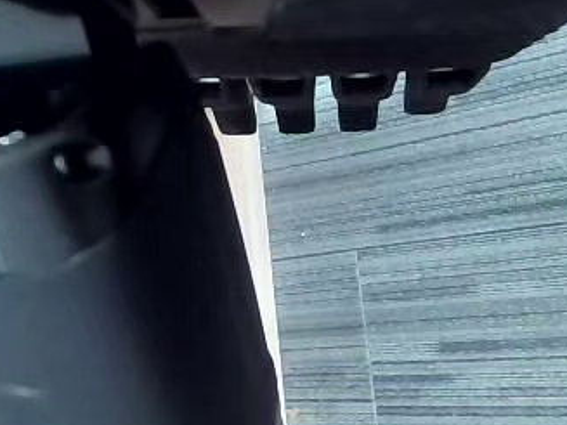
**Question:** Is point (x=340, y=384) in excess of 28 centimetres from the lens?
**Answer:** yes

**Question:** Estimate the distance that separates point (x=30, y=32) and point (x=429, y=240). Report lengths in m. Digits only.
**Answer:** 0.579

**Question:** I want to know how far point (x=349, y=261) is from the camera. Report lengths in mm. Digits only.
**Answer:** 635

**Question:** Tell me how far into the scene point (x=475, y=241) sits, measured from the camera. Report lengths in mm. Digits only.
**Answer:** 574

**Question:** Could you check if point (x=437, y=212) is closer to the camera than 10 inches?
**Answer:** no

